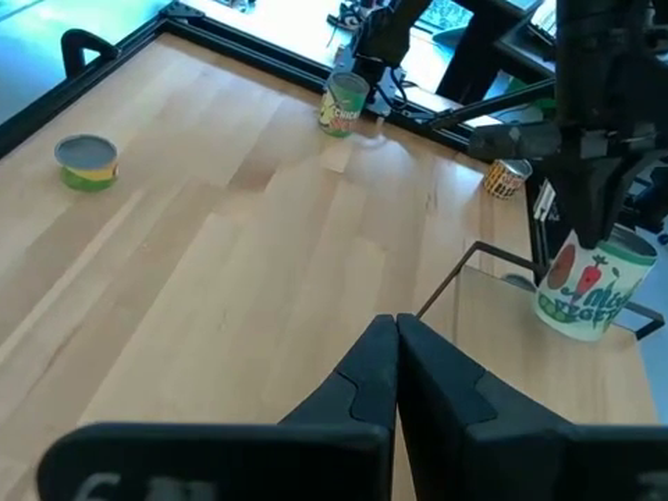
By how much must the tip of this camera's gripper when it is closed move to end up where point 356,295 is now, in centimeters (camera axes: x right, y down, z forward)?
(1.6, 3.6, 45.5)

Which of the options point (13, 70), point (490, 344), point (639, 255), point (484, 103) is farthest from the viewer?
point (13, 70)

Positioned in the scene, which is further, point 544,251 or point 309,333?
point 544,251

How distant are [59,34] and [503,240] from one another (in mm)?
2329

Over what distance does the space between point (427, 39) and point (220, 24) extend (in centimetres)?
274.5

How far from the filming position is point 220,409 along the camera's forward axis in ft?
1.415

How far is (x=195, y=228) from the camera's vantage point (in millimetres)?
558

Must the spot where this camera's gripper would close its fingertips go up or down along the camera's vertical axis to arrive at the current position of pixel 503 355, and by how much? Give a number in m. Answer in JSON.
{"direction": "down", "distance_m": 0.069}

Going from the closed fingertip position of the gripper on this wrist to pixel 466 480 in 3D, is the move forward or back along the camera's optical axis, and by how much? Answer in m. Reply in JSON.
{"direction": "back", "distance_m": 0.052}

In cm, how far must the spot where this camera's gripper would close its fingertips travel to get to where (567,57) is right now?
26.8

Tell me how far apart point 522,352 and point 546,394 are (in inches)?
1.52

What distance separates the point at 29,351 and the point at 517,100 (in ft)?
2.493

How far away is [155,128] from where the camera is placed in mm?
649

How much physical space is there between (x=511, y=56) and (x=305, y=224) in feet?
2.663

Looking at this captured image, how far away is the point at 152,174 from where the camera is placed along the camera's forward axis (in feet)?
1.947

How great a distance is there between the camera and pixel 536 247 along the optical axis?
73.5cm

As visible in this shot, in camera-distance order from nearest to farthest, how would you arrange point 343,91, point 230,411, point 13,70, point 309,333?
1. point 230,411
2. point 309,333
3. point 343,91
4. point 13,70

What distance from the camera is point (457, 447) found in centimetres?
6.0

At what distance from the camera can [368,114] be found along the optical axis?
0.834 m

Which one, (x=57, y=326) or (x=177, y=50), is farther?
(x=177, y=50)

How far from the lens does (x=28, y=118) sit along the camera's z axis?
574mm

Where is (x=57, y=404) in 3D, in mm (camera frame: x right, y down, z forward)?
(-240, 134, 395)

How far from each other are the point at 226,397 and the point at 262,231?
22.2 cm

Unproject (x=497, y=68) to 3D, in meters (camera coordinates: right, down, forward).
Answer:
(0.426, -0.472, 1.158)

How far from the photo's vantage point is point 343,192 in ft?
2.227

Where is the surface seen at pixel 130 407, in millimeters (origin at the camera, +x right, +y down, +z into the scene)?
(-185, 142, 410)

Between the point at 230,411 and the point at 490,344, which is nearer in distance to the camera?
the point at 490,344
